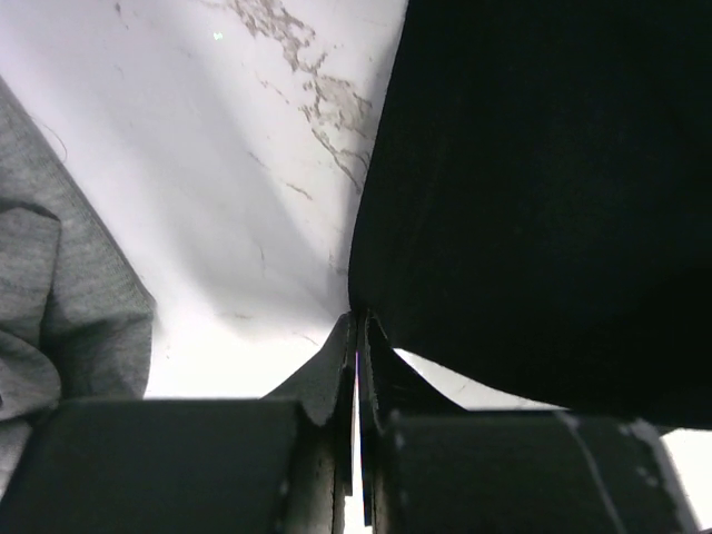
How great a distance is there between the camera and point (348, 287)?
5.73 inches

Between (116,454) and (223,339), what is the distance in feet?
0.408

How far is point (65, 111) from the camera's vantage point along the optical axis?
0.346ft

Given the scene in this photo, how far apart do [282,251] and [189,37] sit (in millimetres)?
62

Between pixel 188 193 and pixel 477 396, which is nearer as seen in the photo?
pixel 188 193

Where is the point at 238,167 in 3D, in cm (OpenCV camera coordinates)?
(-3.4, -2.8, 11.9)

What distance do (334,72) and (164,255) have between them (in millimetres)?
73

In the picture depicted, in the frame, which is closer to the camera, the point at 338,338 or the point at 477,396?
the point at 338,338

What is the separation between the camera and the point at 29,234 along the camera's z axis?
0.363 ft

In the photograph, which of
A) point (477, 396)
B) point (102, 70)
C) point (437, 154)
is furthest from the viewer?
point (477, 396)

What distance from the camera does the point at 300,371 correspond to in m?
0.094

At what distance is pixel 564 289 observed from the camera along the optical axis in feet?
0.483

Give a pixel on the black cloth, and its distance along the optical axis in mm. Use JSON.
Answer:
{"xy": [534, 200], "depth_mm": 130}

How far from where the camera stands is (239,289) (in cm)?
14.1

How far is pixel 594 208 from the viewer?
132 millimetres

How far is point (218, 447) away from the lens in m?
0.032

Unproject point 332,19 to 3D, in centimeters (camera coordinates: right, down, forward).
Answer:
(-0.7, -5.9, 10.2)

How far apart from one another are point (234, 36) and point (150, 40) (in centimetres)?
1.9
